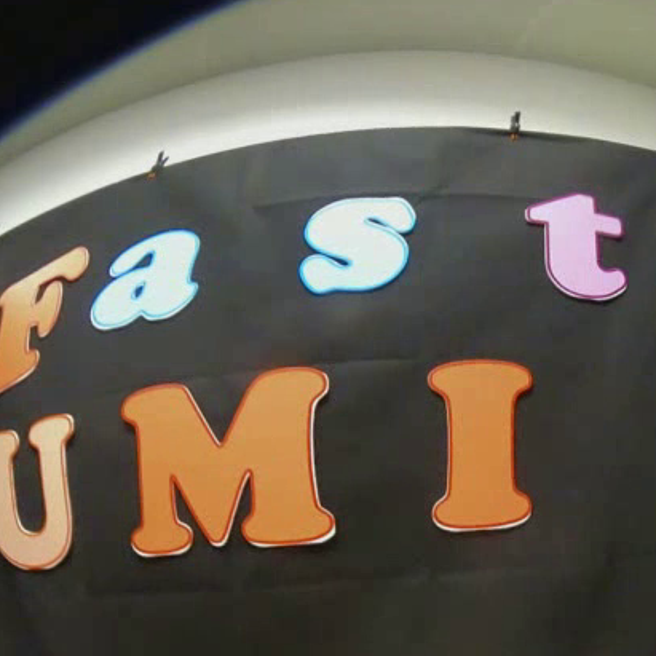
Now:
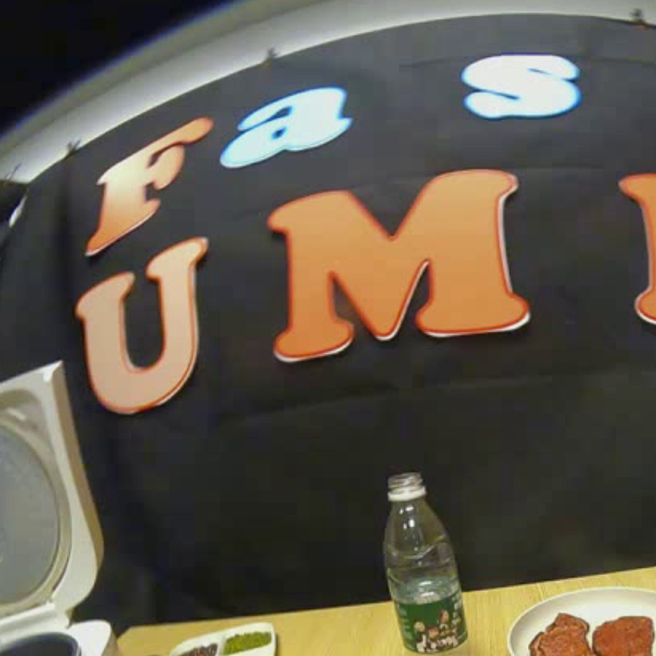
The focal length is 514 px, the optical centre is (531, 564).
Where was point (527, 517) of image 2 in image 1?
out of view
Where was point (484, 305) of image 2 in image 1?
[296, 519]
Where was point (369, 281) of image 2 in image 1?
[202, 488]
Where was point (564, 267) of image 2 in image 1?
[370, 473]
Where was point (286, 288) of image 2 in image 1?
[137, 484]
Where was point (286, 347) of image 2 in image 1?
[140, 542]
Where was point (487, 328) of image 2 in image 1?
[300, 540]
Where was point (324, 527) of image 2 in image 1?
out of view
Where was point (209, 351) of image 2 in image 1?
[85, 529]
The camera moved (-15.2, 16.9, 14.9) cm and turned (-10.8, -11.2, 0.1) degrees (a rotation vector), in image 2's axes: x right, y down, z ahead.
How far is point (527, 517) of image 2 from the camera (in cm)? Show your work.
Match in image 1: out of view, so can't triangulate
Depth: about 75.3 cm
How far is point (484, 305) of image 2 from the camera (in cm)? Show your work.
Match in image 1: (296, 519)
Lens distortion: too large to triangulate
Depth: about 62.1 cm
